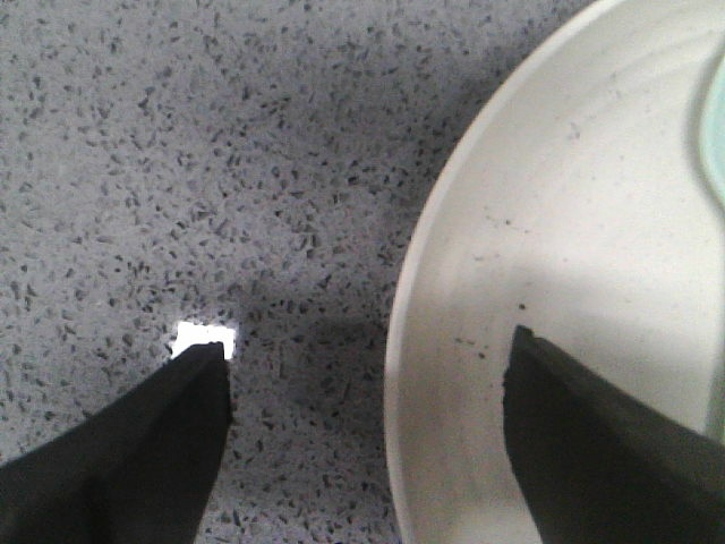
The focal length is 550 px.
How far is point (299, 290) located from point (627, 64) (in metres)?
0.10

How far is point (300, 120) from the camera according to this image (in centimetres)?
14.4

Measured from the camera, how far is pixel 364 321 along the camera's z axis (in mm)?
143

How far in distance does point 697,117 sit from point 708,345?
0.06 metres

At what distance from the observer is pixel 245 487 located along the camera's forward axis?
142 millimetres

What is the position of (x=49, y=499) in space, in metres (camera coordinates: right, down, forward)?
(-0.034, 0.027, 0.060)

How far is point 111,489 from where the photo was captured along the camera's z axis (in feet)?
0.22

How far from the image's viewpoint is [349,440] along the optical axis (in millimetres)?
142

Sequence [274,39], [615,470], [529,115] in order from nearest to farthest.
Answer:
[615,470] → [529,115] → [274,39]

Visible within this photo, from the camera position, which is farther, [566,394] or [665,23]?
[665,23]

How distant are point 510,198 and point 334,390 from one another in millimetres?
65

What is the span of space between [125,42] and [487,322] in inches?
4.65

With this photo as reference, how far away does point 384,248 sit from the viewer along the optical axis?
0.14 meters

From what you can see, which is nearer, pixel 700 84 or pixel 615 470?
pixel 615 470

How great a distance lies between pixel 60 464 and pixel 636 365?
0.13m

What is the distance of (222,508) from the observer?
0.464ft

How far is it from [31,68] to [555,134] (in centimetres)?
13.4

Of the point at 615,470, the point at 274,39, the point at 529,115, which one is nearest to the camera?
the point at 615,470

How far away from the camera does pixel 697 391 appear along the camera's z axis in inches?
5.45

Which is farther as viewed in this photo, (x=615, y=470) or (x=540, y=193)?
(x=540, y=193)

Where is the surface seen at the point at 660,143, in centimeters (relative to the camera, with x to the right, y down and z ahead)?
(7.5, -2.6, 14.0)

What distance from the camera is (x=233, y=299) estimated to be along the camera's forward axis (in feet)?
0.47

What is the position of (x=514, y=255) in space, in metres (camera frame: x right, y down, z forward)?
(0.038, 0.002, 0.140)
